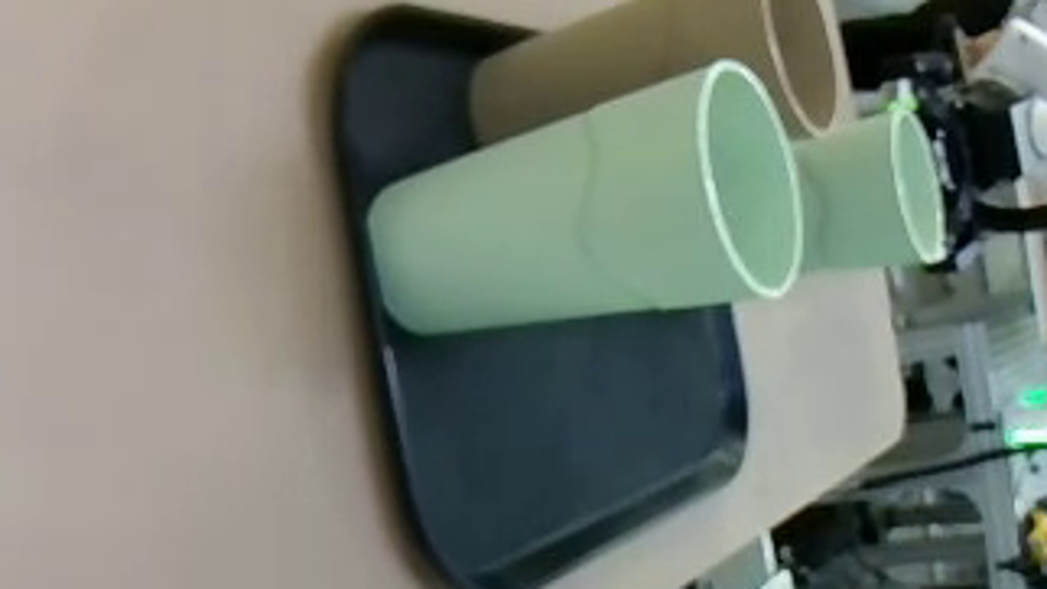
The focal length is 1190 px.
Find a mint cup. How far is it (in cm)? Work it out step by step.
Pixel: (873, 183)
Endpoints: (867, 119), (876, 269)
Apparent span = √((876 − 867)² + (269 − 119)²) = 150 px
Physical span ≈ 8.0 cm
Depth = focal length × physical span / apparent span = 1190 × 8.0 / 150 = 63.5 cm
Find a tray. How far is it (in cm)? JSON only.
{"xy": [554, 437], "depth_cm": 57.3}
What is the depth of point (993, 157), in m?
0.798
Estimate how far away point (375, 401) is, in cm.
46.4
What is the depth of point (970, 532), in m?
2.717
